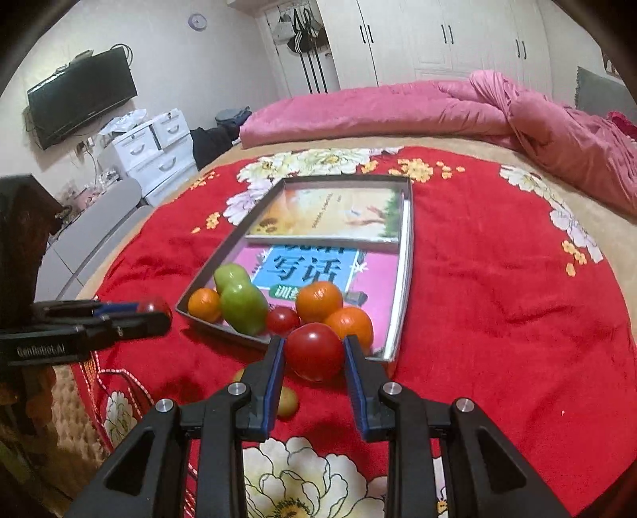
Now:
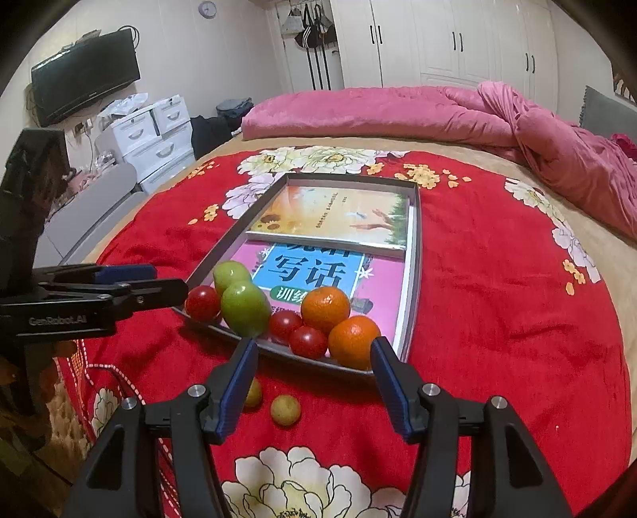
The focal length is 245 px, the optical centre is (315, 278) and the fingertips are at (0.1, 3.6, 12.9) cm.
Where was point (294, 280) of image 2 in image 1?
[291, 278]
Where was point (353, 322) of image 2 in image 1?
[344, 313]
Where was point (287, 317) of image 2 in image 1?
[283, 313]
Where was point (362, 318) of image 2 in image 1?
[353, 309]
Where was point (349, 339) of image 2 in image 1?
[339, 328]
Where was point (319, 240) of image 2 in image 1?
[314, 238]
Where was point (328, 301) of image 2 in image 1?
[319, 295]
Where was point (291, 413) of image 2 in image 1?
[287, 404]
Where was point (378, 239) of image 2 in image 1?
[371, 234]
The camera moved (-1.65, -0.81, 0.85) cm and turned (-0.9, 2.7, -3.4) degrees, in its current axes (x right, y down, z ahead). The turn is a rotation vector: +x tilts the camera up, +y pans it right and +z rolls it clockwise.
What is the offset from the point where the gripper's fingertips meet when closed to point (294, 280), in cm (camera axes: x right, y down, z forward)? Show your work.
Match in image 1: (291, 278)
Lens distortion: small
With the camera's turn undone = (291, 278) rotated by (0.9, -2.7, 3.4) degrees = (279, 272)
Shift in x = 279 - 294 = -15 px
Pixels from centre = 279 - 315 = -36 px
Depth = (focal length * move right - pixels from centre * move ahead) / shift = (245 * (-1.65) - (-36) * 0.85) / (-15) = (-404.25 - (-30.6)) / (-15) = -373.65 / (-15) = 24.9 cm
Right of the camera = (x - centre x) * depth / focal length = (294 - 315) * 24.9 / 245 = -2.1 cm
Down from the camera = (y - centre y) * depth / focal length = (280 - 278) * 24.9 / 245 = 0.2 cm
From the fingertips = (right, down, depth) - fingertips = (-2.1, 0.2, 24.9) - (0.1, 3.6, 12.9) = (-2.2, -3.4, 12.0) cm
Would the fingertips close on that exact spot? no
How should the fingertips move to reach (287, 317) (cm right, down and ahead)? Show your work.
Match in image 1: (283, 313)
Lens distortion: small
With the camera's turn undone = (283, 313) rotated by (0.9, -2.7, 3.4) degrees = (269, 307)
Shift in x = 269 - 287 = -18 px
Pixels from centre = 269 - 315 = -46 px
Depth = (focal length * move right - pixels from centre * move ahead) / shift = (245 * (-1.65) - (-46) * 0.85) / (-18) = (-404.25 - (-39.1)) / (-18) = -365.15 / (-18) = 20.3 cm
Right of the camera = (x - centre x) * depth / focal length = (287 - 315) * 20.3 / 245 = -2.3 cm
Down from the camera = (y - centre y) * depth / focal length = (317 - 278) * 20.3 / 245 = 3.2 cm
From the fingertips = (right, down, depth) - fingertips = (-2.3, 3.2, 20.3) - (0.1, 3.6, 12.9) = (-2.4, -0.4, 7.4) cm
Would the fingertips close on that exact spot? no
